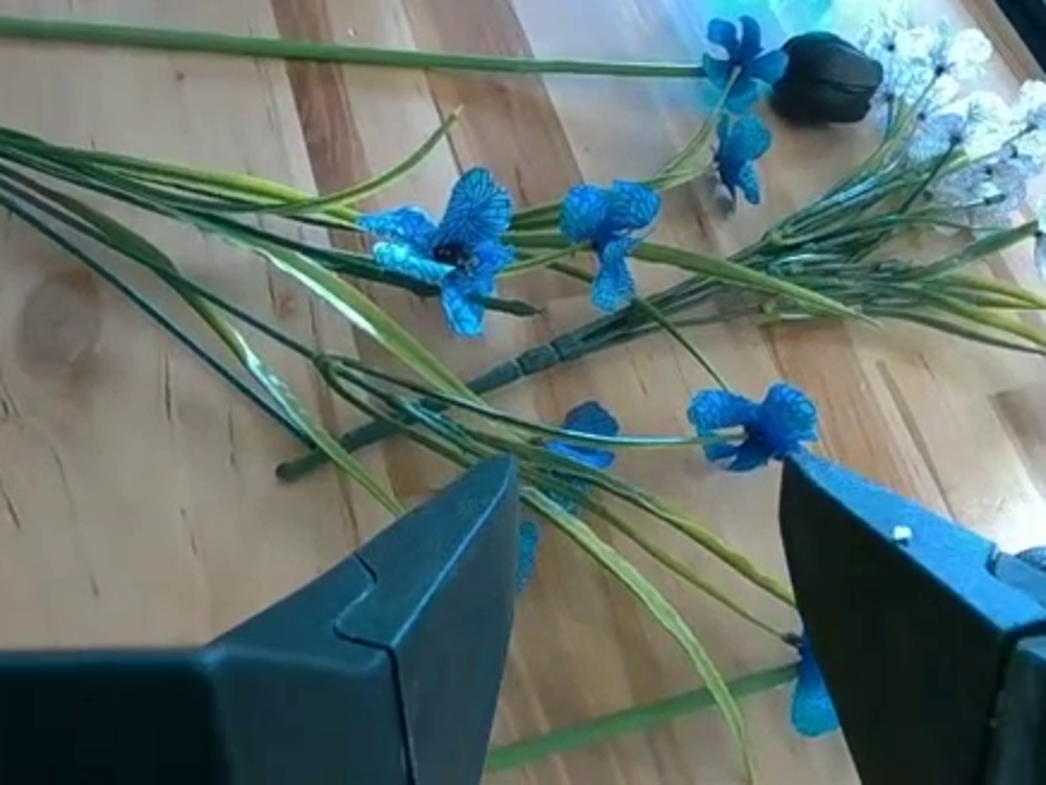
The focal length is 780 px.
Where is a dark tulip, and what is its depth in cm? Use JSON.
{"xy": [826, 87], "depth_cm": 30.8}
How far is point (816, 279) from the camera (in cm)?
27.0
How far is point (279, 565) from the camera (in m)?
0.176
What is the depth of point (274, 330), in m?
0.201
